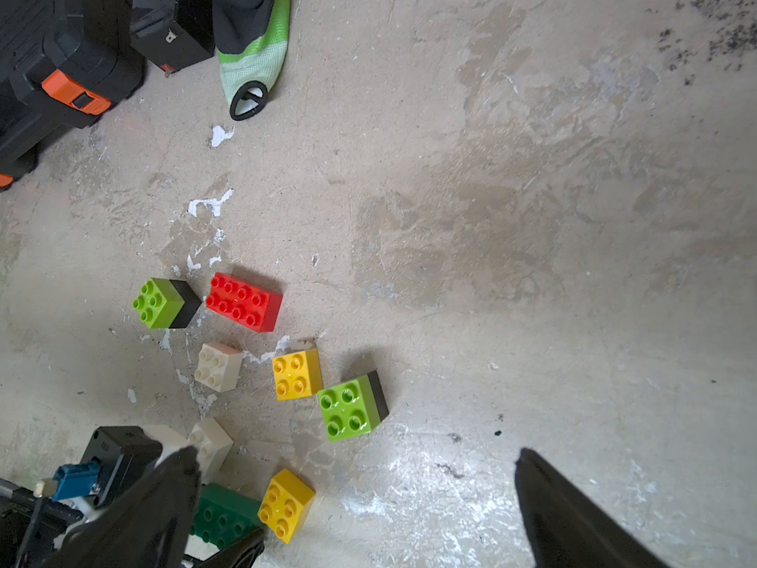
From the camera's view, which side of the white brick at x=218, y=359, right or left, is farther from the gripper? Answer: Left.
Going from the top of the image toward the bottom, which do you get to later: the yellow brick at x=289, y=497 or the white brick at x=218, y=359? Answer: The yellow brick.
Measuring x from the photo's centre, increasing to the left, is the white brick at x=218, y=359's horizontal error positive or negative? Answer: Positive.
